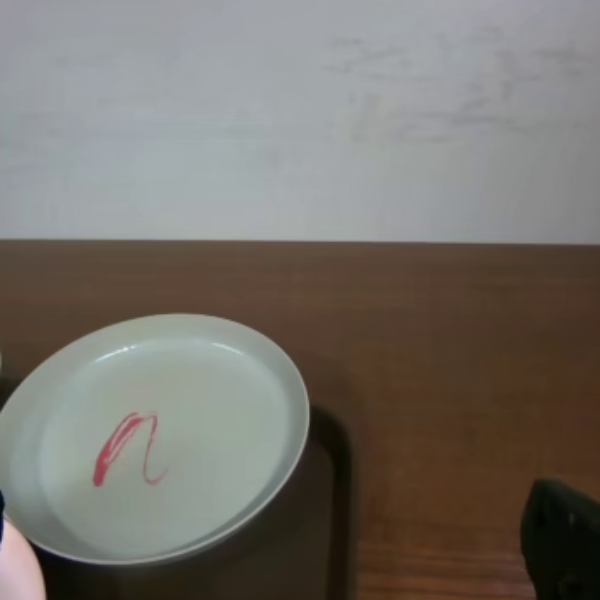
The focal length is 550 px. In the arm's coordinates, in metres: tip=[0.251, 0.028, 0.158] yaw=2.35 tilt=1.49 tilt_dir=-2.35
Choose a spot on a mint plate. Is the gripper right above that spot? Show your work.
Mint plate: pixel (151, 435)
Where the gripper would land: below the picture
Offset right in the picture: about -0.081 m
Offset up in the picture: about 0.204 m
Picture right, in the arm's axes = (cos(yaw), sin(yaw)) = (cos(2.35), sin(2.35)) = (-0.703, 0.711)
Picture up, in the arm's axes = (-sin(yaw), cos(yaw)) = (-0.711, -0.703)
Move = offset right * picture right + offset up * picture up = -0.081 * (-0.703, 0.711) + 0.204 * (-0.711, -0.703) = (-0.088, -0.201) m
New position = tip + move = (0.251, 0.028) + (-0.088, -0.201) = (0.163, -0.173) m
Distance to move = sqrt((-0.088)^2 + (-0.201)^2) = 0.219 m
Lined up (within 0.02 m)? 0.219 >= 0.02, so no
